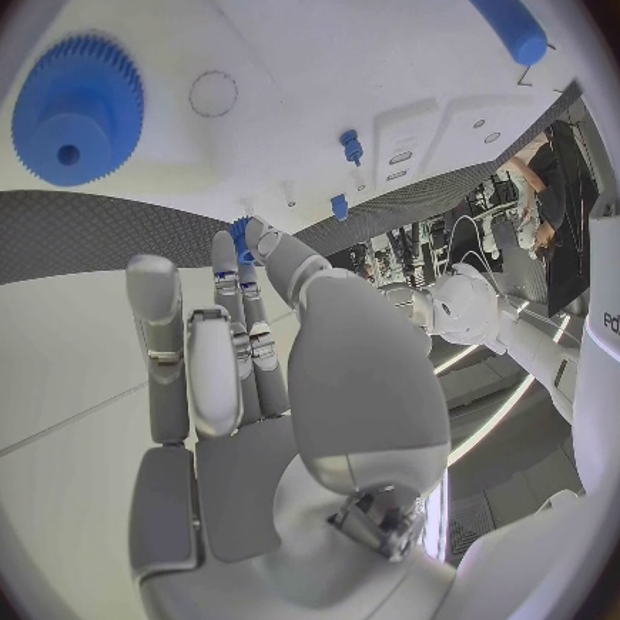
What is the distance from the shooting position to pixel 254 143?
10.3cm

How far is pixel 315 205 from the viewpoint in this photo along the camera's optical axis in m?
0.237

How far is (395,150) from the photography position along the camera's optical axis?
0.148m

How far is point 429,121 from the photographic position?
11.3 centimetres

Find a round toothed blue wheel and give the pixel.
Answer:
(77, 109)

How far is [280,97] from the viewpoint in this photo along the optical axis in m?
0.077

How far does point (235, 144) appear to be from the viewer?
0.098 m

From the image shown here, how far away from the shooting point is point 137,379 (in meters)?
0.753

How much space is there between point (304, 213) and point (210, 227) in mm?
121

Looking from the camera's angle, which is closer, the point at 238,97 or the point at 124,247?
the point at 238,97

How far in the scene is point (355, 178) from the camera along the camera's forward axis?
19.1 cm

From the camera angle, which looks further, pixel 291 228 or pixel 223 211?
pixel 291 228

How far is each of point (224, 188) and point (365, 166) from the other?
0.441ft

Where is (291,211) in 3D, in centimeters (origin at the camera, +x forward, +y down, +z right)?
(22.5, -9.7, -2.2)

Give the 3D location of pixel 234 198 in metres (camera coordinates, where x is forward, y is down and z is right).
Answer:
(0.155, -0.081, -0.068)

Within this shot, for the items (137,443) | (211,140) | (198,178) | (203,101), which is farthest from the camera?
(137,443)

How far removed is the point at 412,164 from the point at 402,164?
1.7 centimetres
